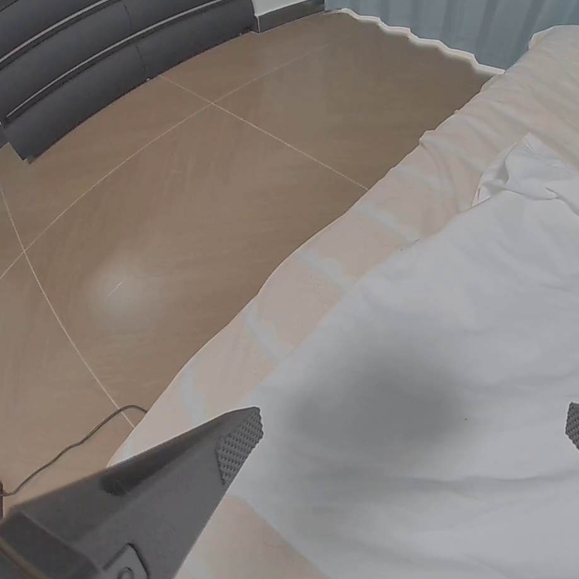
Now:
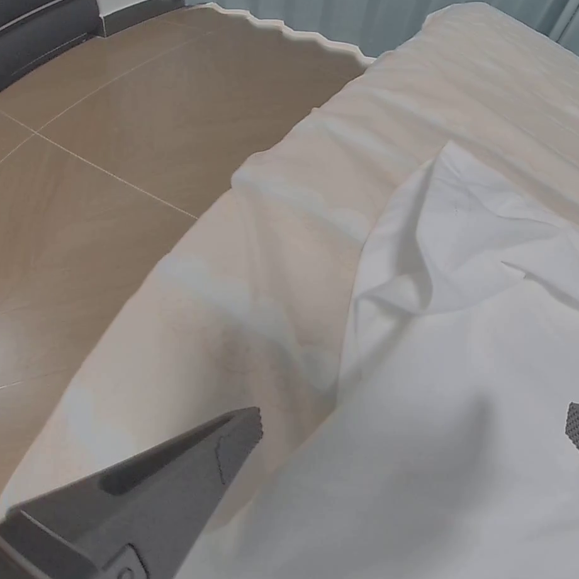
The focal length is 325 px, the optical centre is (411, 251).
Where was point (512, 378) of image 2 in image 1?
[540, 227]
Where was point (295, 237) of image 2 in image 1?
[454, 164]
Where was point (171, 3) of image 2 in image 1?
[313, 7]
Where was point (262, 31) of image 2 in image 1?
[391, 36]
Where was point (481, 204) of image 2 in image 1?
[540, 163]
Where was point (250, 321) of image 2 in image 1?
[438, 187]
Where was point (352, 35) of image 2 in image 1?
[469, 44]
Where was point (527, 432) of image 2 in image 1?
[543, 246]
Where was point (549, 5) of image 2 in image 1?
out of view
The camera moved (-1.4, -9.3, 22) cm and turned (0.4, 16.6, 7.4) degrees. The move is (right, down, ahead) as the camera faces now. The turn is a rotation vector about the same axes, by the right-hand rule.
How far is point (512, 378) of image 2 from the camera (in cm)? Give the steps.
In image 1: (540, 227)
Lens distortion: too large to triangulate
Depth ≈ 14.1 cm
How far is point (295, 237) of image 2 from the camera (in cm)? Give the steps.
In image 1: (454, 164)
Lens distortion: small
Without the rotation = (454, 164) rotated by (-0.4, -16.6, -7.4) degrees = (348, 167)
Disparity in y = 167 − 237 = -70 px
Pixels from centre = 167 − 251 = -84 px
Depth = (focal length × move down − pixels from centre × move ahead) / disparity = (325 × (-9.3) − (-84) × 22) / (-70) = (-3022.5 − (-1848)) / (-70) = -1174.5 / (-70) = 16.8 cm
